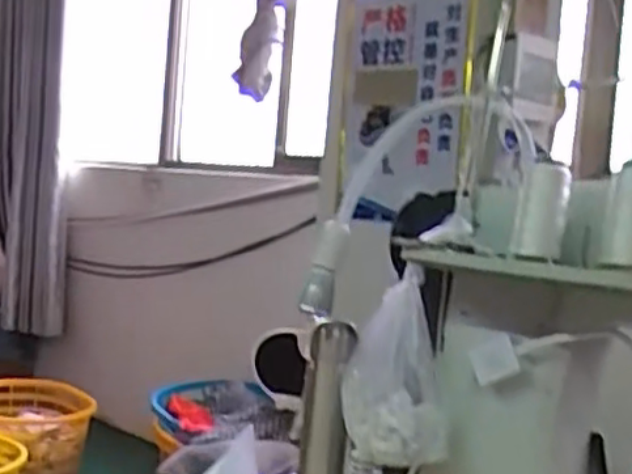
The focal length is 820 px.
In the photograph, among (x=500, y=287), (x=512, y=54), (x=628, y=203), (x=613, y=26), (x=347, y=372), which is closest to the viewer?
(x=628, y=203)

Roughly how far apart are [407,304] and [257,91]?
1.93 m

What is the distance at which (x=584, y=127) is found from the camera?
2690mm

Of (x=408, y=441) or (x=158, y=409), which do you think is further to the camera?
(x=158, y=409)

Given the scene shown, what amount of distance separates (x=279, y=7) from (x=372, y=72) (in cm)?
85.2

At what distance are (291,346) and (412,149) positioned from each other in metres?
0.68

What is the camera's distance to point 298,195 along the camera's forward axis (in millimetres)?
2914

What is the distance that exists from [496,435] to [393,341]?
15.5cm

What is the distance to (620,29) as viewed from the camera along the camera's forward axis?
8.223ft

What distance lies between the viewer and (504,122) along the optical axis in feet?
3.40

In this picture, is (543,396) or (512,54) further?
(512,54)

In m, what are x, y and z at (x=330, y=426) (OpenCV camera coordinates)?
(0.018, 0.243, 1.059)

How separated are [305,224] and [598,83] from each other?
1.07m

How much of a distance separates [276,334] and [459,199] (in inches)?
60.03

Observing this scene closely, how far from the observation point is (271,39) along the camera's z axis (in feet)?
9.01

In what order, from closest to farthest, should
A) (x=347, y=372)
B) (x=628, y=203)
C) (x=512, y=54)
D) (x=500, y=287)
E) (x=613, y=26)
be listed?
(x=628, y=203), (x=500, y=287), (x=347, y=372), (x=512, y=54), (x=613, y=26)

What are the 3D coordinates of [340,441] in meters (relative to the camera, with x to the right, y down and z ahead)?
(0.031, 0.259, 1.044)

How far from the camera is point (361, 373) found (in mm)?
987

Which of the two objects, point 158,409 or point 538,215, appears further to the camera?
point 158,409

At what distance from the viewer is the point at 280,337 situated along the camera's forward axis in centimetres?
237.4

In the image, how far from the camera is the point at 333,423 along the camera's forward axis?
105.4 cm

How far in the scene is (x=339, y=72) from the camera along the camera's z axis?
8.095 feet

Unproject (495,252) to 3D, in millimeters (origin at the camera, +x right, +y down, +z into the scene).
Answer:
(187, 16, 865)
